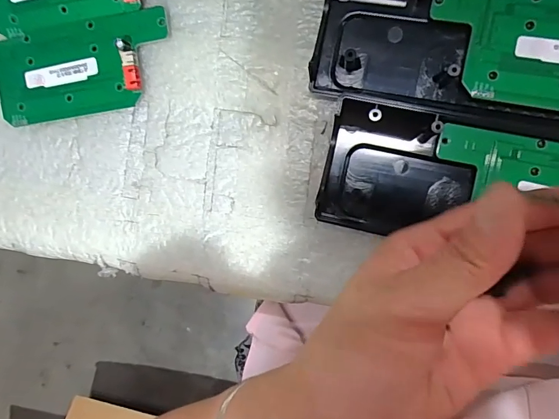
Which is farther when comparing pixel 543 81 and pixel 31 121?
pixel 31 121

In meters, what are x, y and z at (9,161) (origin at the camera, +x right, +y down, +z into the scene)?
(-0.172, -0.030, 0.257)

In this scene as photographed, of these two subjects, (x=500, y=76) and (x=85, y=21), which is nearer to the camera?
(x=500, y=76)

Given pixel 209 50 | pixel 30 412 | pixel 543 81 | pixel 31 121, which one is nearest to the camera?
pixel 543 81

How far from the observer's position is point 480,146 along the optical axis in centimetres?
20.5

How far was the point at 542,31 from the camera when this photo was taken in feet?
0.644

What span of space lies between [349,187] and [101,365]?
117.6 cm

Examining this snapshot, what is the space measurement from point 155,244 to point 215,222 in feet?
0.131

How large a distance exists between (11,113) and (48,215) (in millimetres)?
69

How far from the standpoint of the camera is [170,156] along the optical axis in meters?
0.244

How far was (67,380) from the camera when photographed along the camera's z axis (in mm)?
1175

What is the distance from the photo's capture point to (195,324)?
3.693 ft

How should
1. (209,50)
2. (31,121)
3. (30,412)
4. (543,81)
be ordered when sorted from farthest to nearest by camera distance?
1. (30,412)
2. (31,121)
3. (209,50)
4. (543,81)

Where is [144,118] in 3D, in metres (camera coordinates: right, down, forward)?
(-0.083, -0.055, 0.246)

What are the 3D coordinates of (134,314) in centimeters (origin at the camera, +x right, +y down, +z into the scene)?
(-40.6, 29.2, 114.1)

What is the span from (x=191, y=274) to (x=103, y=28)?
0.157 meters

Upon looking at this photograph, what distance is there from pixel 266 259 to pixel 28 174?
0.528 feet

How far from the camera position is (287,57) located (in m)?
0.225

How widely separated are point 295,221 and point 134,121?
11.6cm

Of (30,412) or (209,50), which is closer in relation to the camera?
(209,50)

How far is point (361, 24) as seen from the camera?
0.214 meters

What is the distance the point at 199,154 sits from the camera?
0.240m

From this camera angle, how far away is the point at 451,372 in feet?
0.543
